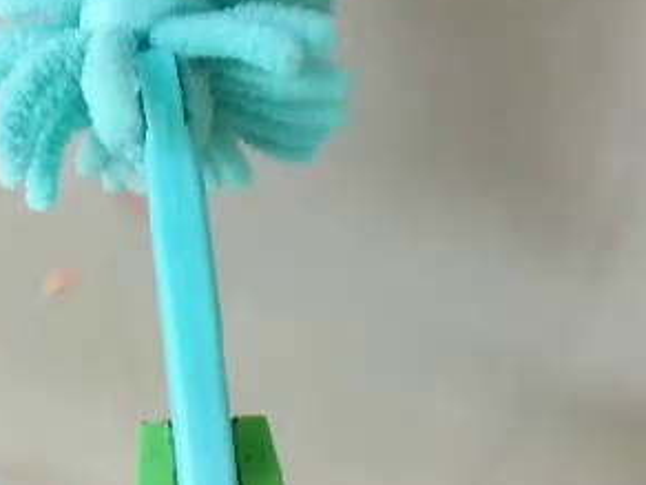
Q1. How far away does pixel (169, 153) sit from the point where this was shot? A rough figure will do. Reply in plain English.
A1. Around 6 inches.

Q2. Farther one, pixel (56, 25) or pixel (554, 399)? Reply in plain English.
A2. Pixel (554, 399) is further.

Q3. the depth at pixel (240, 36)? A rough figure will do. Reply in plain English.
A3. It's roughly 6 inches from the lens.

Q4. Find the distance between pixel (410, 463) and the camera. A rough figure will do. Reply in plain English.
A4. I'd say 14 inches.

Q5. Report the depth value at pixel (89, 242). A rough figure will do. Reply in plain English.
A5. Pixel (89, 242) sits about 18 inches away.

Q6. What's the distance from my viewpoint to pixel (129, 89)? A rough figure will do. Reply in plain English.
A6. Roughly 6 inches from the viewpoint.

